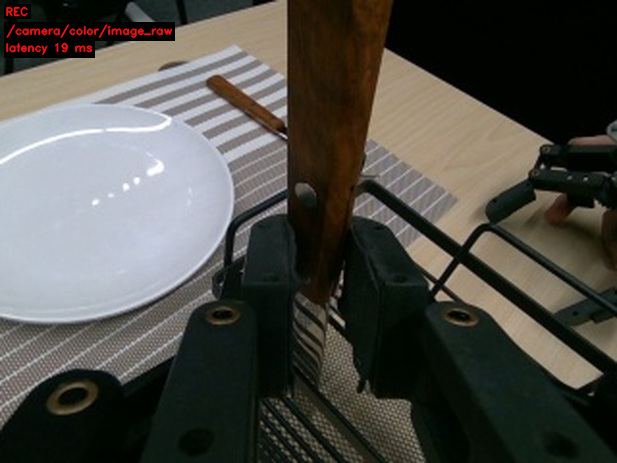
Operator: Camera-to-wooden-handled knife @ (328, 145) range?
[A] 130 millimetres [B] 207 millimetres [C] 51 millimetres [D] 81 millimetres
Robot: [D]
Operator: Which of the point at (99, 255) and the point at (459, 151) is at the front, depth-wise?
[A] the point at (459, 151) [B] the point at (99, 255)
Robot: [B]
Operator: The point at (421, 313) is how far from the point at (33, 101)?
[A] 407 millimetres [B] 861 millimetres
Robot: [A]
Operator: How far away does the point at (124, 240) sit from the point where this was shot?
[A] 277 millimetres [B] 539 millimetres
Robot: [A]
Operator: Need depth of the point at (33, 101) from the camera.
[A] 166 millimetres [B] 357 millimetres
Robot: [B]
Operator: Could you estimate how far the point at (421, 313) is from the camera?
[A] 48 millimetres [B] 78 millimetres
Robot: [B]
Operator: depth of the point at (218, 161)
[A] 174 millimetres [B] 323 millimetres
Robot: [B]
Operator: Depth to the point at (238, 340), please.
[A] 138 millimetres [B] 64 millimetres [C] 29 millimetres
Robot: [B]
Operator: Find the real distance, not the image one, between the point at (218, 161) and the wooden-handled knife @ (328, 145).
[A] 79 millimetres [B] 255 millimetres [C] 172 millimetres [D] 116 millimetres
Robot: [B]
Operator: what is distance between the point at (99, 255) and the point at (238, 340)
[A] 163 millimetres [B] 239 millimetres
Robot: [B]
